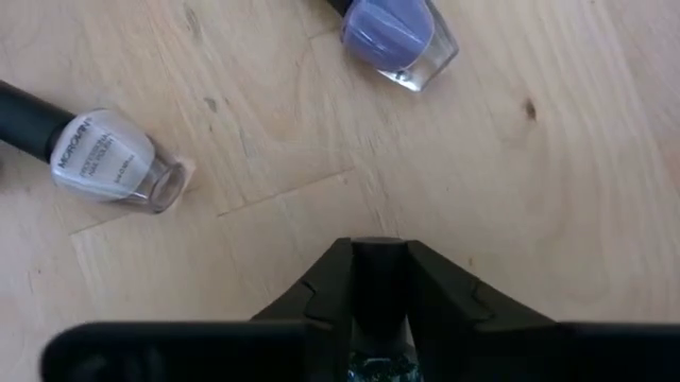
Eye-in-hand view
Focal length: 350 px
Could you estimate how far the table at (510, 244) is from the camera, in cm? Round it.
about 11 centimeters

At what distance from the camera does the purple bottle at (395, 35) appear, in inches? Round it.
about 4 inches

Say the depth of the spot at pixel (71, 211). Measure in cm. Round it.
about 10 centimeters

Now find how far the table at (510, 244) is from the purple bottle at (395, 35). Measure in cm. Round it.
about 7 centimeters

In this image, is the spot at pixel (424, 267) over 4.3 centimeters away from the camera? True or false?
true

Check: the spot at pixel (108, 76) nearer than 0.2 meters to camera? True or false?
true

